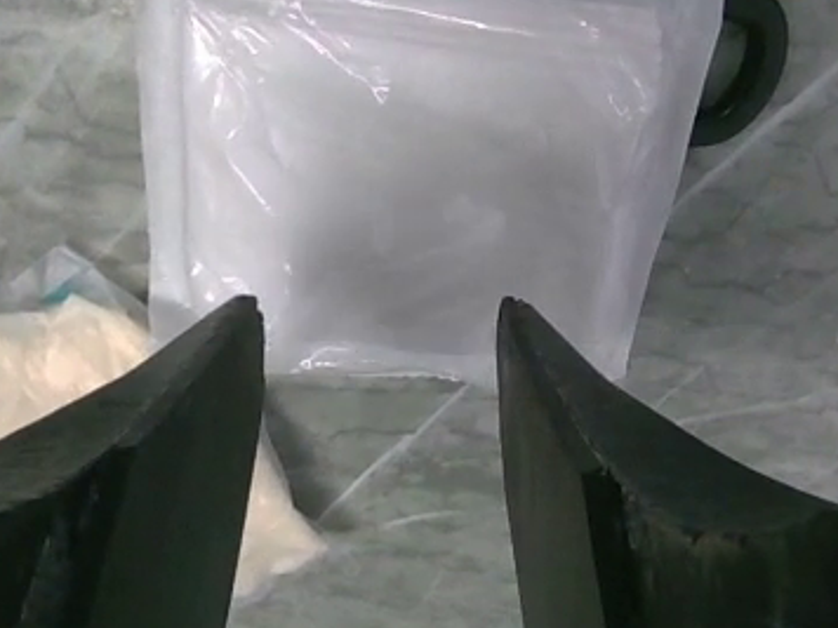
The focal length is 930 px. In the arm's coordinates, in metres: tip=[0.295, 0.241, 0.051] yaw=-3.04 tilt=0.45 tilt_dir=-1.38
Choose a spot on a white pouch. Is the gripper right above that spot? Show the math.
White pouch: at (431, 8)
Going straight down, the gripper lands at: (389, 249)
Error right in the picture ≈ 0.008 m
Error up in the picture ≈ 0.045 m
Picture right, in the arm's axes = (cos(yaw), sin(yaw)) = (cos(-3.04), sin(-3.04)) = (-0.995, -0.101)
Picture up, in the arm's axes = (-sin(yaw), cos(yaw)) = (0.101, -0.995)
Move = error right · picture right + error up · picture up = 0.008 · (-0.995, -0.101) + 0.045 · (0.101, -0.995) = (-0.003, -0.046) m
Goal = tip + move = (0.295, 0.241) + (-0.003, -0.046) = (0.292, 0.195) m
Length of the move = √((-0.003)² + (-0.046)²) = 0.046 m
Lined up (within 0.02 m)? 0.046 ≥ 0.02, so no
